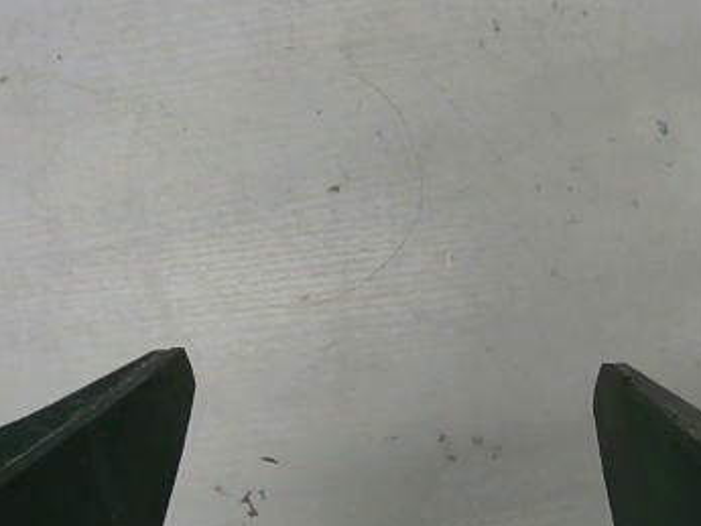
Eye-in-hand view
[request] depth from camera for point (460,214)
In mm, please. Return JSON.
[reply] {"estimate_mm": 283}
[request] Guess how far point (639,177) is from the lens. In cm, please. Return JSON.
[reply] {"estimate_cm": 28.3}
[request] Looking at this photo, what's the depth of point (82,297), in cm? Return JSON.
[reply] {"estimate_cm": 28.3}
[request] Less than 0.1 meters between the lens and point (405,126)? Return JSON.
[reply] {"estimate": false}
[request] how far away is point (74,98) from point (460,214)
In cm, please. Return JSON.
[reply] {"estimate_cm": 14.3}
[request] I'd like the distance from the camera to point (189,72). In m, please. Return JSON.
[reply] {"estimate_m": 0.293}
